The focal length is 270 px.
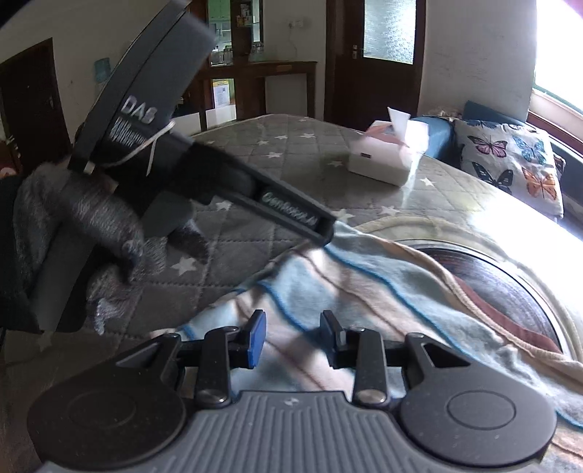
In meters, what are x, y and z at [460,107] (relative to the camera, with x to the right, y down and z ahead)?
(1.126, -0.966, 1.358)

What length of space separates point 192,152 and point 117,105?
3.9cm

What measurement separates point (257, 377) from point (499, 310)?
0.211 metres

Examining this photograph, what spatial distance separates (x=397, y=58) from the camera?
5.604 ft

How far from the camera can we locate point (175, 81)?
0.275 ft

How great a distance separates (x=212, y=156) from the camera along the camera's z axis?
102 mm

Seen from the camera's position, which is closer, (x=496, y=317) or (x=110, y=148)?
(x=110, y=148)

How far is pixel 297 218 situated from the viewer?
13.1cm

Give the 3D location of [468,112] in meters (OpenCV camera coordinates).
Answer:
(1.095, -0.863, 1.249)

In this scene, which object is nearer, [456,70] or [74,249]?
[74,249]

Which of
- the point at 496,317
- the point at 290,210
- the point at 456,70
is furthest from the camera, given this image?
the point at 456,70

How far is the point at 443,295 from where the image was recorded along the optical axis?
0.608 ft

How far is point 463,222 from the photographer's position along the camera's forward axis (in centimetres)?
28.0

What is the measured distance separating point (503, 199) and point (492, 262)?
18.5 centimetres

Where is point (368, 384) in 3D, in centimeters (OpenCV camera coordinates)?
(2.0, 3.4, 6.2)

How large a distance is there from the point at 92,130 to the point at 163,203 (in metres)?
0.051

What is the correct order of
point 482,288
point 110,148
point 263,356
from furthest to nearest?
1. point 482,288
2. point 263,356
3. point 110,148

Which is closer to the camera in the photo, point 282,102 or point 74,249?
point 74,249

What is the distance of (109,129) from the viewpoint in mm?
78

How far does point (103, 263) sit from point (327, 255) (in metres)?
0.161

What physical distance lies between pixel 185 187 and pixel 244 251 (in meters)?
0.135

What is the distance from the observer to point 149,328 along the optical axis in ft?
0.581

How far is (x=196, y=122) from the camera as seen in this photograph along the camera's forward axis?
10.454ft
